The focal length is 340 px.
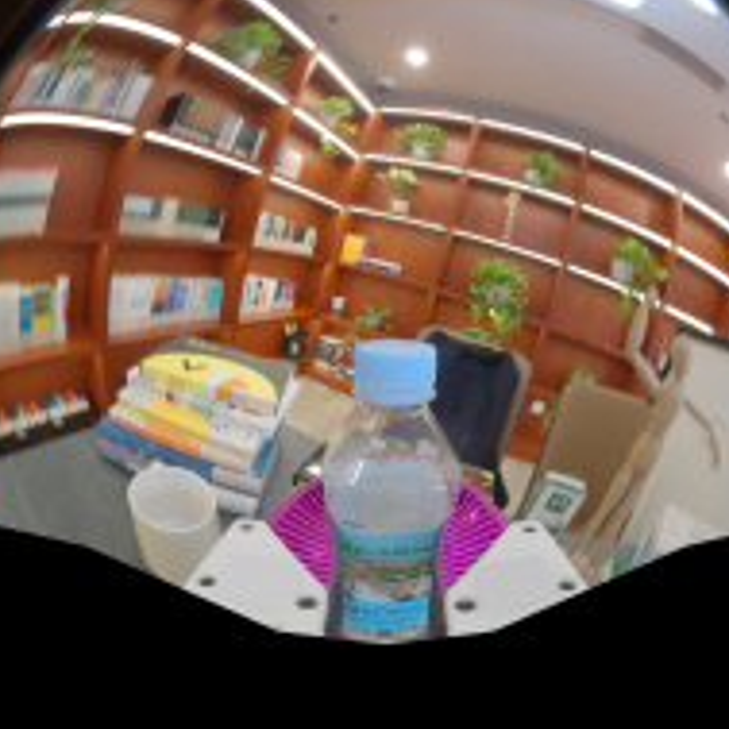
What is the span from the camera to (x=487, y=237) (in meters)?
1.962

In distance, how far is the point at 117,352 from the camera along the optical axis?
50.73 inches

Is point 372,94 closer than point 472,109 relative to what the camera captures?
No

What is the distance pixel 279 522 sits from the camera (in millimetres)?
99

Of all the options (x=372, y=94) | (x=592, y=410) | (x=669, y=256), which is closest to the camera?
(x=592, y=410)

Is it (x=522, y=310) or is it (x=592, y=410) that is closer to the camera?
(x=592, y=410)

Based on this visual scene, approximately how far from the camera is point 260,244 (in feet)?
6.105

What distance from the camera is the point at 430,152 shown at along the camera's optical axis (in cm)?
192.8

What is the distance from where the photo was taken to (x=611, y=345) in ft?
6.109

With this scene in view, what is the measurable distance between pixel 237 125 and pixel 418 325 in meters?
1.790

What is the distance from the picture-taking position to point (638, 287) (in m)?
1.608

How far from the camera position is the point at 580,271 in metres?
1.778

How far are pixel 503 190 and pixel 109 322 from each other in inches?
95.16

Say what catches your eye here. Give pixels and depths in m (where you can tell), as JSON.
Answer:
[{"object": "grey table", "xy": [63, 495]}, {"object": "white paper cup", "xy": [175, 514], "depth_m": 0.266}, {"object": "pale blue screw cap", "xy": [395, 372], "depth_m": 0.100}]

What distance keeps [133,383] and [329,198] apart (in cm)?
213.8

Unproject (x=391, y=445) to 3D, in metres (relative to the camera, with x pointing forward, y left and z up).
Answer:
(0.102, -0.008, -0.025)

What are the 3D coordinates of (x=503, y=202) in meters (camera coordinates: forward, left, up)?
(1.950, -0.931, 1.087)

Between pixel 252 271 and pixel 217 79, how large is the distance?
125.1cm
